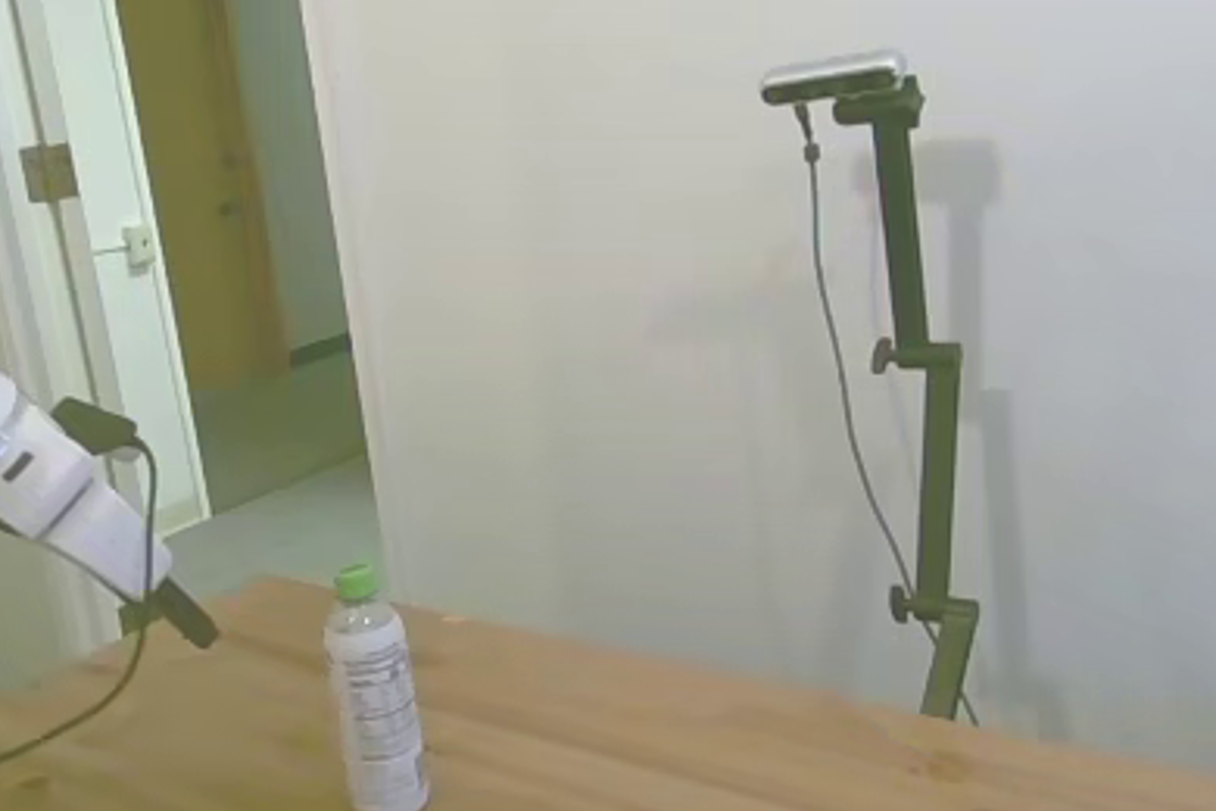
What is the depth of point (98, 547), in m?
0.747
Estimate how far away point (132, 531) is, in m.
0.758
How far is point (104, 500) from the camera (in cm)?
74.9
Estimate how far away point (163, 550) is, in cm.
77.4
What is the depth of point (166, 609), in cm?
83.6
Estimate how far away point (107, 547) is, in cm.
75.0
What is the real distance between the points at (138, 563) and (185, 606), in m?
0.094
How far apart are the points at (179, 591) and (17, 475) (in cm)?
14.9
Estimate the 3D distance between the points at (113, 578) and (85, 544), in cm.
2.9
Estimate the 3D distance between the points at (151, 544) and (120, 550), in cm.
2.1
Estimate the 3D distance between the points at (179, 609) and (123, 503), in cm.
12.0
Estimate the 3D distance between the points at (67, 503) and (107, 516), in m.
0.026
